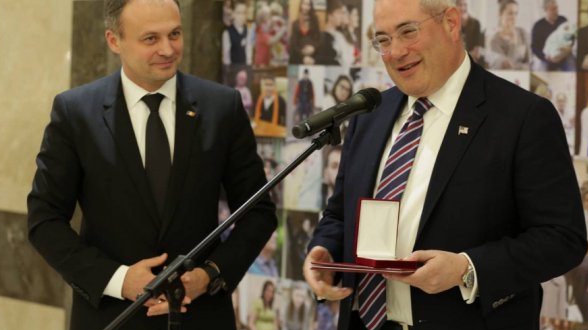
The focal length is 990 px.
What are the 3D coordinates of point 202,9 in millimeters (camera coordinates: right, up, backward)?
(-481, 817, -5192)

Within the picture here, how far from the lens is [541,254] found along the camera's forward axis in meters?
2.82

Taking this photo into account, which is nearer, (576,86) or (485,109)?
(485,109)

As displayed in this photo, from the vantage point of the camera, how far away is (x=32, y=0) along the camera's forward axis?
5931 mm

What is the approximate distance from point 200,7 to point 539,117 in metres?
2.66

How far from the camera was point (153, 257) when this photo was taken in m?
3.46

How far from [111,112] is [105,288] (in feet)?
2.04

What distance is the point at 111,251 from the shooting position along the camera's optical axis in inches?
138

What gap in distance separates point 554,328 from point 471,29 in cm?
140

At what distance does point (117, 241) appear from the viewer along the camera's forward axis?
11.4 feet

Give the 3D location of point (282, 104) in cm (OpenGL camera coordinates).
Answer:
(-6, 32, -515)

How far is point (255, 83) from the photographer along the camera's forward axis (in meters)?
5.23

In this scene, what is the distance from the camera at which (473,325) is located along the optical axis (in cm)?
293

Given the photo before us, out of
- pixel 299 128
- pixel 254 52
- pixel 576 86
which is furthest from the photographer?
pixel 254 52

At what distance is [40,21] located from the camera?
5897 mm

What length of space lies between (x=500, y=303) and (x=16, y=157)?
12.8 feet

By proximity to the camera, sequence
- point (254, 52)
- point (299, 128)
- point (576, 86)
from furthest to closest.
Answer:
point (254, 52) → point (576, 86) → point (299, 128)

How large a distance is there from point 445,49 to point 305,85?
207 cm

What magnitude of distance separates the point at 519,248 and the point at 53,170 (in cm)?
163

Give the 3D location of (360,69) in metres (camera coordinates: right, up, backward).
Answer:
(0.33, 0.47, -4.87)

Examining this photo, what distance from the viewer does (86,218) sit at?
355 cm

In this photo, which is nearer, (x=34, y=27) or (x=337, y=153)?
(x=337, y=153)

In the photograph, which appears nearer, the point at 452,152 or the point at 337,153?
the point at 452,152
